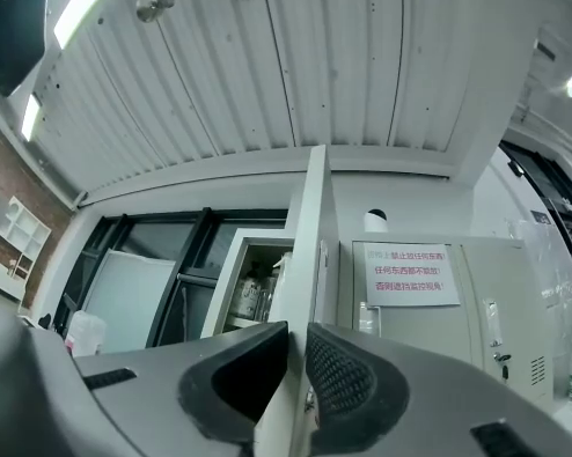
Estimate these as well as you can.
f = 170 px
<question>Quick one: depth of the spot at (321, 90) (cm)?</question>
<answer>96.3 cm</answer>
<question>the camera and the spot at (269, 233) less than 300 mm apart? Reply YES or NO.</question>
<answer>NO</answer>
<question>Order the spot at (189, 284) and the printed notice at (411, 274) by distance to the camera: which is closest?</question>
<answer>the printed notice at (411, 274)</answer>
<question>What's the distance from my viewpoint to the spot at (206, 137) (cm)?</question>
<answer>139.5 cm</answer>
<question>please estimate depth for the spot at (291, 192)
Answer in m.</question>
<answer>1.349 m</answer>
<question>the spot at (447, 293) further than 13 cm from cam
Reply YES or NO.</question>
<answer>YES</answer>
